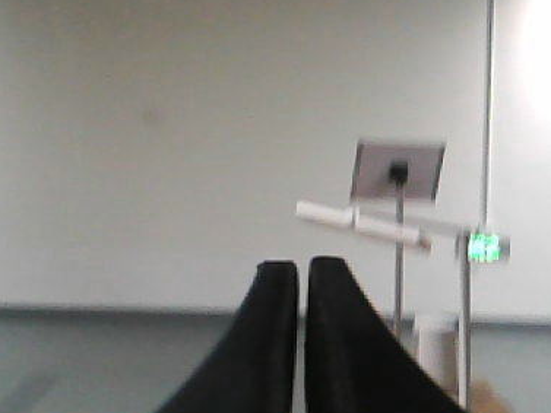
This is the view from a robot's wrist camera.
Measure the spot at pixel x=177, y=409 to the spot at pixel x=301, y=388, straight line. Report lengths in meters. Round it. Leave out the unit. 0.13
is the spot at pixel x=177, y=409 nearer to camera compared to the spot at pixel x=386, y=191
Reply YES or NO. YES.
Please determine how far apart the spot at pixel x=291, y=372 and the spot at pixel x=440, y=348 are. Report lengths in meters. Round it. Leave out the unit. 1.90
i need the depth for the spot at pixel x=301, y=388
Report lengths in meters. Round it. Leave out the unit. 0.20
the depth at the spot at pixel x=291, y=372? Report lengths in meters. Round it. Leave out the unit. 0.08
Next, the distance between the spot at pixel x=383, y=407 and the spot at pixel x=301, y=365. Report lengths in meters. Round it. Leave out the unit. 0.03
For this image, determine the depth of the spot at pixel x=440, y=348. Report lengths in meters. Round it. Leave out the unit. 1.90
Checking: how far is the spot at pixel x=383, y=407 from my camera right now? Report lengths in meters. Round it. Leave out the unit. 0.08
